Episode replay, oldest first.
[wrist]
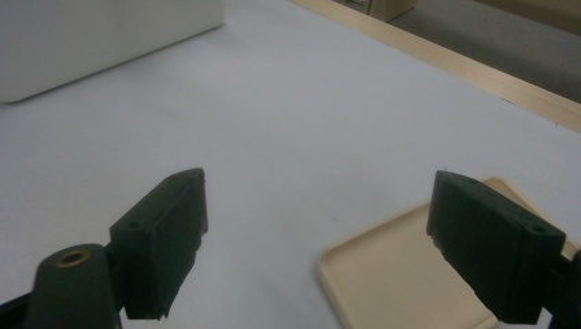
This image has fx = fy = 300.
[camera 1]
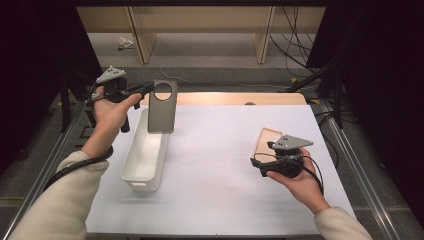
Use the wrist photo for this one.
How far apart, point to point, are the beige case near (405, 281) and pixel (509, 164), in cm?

My estimate is 15.1 centimeters.

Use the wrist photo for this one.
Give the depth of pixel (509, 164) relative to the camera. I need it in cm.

25.2 centimeters, roughly.

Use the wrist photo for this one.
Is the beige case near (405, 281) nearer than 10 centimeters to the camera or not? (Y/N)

N.

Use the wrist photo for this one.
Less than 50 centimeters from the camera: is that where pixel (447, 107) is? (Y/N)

Y.

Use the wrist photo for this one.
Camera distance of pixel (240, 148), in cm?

25.3 centimeters.

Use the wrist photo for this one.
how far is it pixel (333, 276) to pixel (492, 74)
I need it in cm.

Straight line: 34.6 centimeters.

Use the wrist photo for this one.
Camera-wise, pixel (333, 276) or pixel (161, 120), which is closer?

Pixel (333, 276) is closer.

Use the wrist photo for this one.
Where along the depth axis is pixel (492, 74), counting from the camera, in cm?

It's 37.3 centimeters away.

